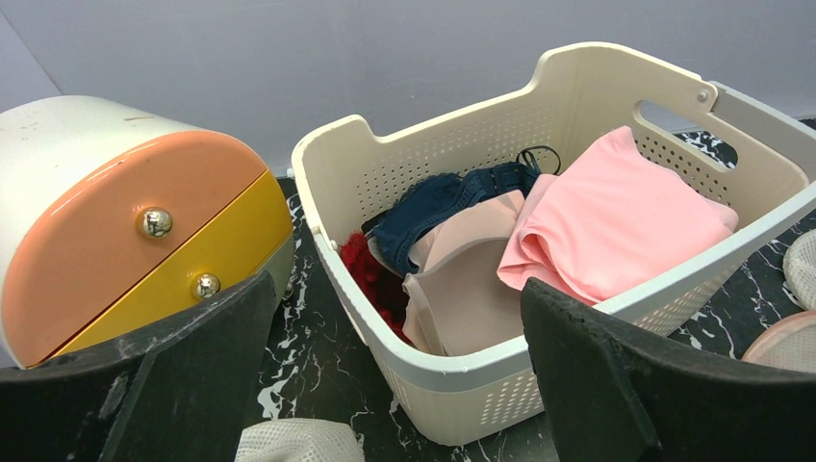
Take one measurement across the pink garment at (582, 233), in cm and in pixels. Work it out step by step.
Actual span ≈ 17.6 cm
Edge pixels: (501, 280), (680, 178)
Apparent span = √((680 - 501)² + (280 - 178)²) = 206 px
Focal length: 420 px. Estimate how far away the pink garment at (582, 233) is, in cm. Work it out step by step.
Depth = focal length · actual span / apparent span = 420 · 17.6 / 206 = 35.9 cm
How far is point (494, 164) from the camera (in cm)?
48.7
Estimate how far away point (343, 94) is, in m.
0.581
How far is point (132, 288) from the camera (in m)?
0.292
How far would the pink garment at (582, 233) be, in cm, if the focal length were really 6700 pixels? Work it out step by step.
Depth = focal length · actual span / apparent span = 6700 · 17.6 / 206 = 572.4 cm
